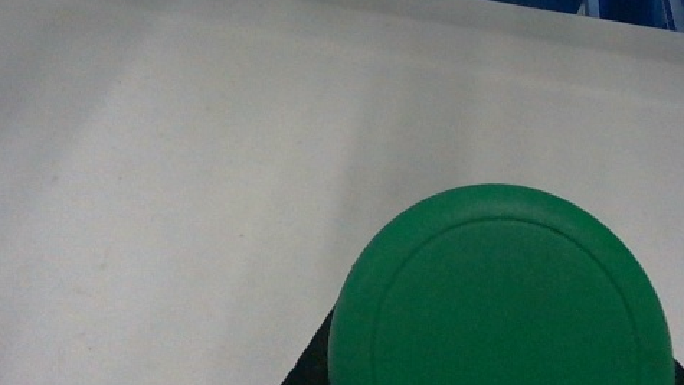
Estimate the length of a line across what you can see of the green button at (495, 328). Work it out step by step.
True size ≈ 3.9 cm
Opposite edges: (331, 328), (666, 328)
Apparent size = 666 − 331 = 335 px
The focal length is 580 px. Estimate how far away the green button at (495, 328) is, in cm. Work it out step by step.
Distance from the camera = focal length × true size ÷ apparent size = 580 × 3.9 ÷ 335 = 6.8 cm
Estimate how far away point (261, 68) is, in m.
0.38
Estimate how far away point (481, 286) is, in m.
0.07
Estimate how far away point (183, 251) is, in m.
0.29
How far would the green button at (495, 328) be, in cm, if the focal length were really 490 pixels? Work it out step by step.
Distance from the camera = focal length × true size ÷ apparent size = 490 × 3.9 ÷ 335 = 5.7 cm
